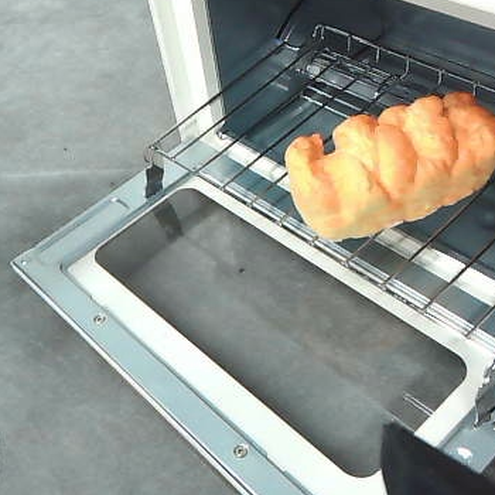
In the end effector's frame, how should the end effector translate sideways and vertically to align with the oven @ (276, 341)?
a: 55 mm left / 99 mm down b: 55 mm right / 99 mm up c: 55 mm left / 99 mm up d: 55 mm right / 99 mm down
d: 55 mm right / 99 mm down
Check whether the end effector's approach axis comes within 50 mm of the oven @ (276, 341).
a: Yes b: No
b: No
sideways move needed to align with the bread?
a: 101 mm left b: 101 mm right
b: 101 mm right
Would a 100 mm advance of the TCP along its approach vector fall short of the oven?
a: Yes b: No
a: Yes
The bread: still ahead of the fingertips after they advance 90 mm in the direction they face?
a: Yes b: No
a: Yes
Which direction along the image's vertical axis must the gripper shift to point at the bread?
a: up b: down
a: up
